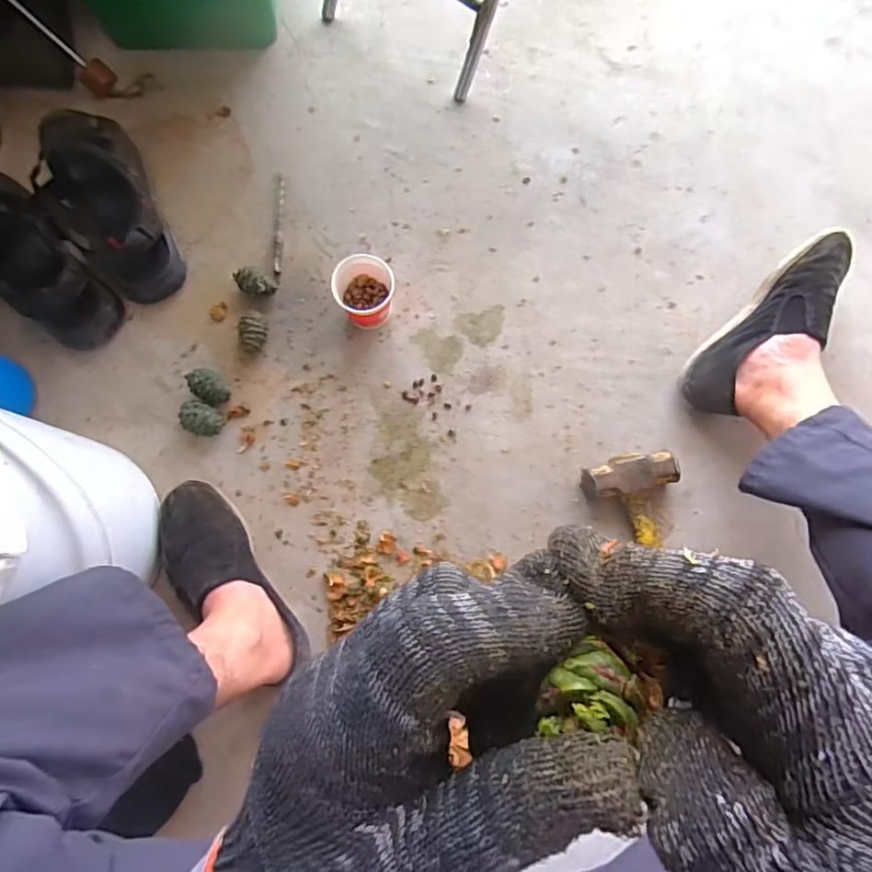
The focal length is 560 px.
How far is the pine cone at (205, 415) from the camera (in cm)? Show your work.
Edge pixels: (179, 407), (223, 428)
Actual size ≈ 5.8 cm
Apparent size = √((223 - 179)² + (428 - 407)²) = 49 px
Depth = focal length · actual size / apparent size = 560 · 5.8 / 49 = 66.3 cm
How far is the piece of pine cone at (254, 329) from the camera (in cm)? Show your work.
Edge pixels: (252, 310), (252, 353)
Actual size ≈ 5.3 cm
Apparent size = 353 - 310 = 43 px
Depth = focal length · actual size / apparent size = 560 · 5.3 / 43 = 69.0 cm
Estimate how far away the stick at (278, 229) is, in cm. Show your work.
Edge pixels: (279, 174), (276, 282)
Actual size ≈ 14.4 cm
Apparent size = √((279 - 276)² + (282 - 174)²) = 108 px
Depth = focal length · actual size / apparent size = 560 · 14.4 / 108 = 74.7 cm
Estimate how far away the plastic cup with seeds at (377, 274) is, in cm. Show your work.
Edge pixels: (362, 253), (362, 328)
Actual size ≈ 9.4 cm
Apparent size = 328 - 253 = 75 px
Depth = focal length · actual size / apparent size = 560 · 9.4 / 75 = 70.2 cm
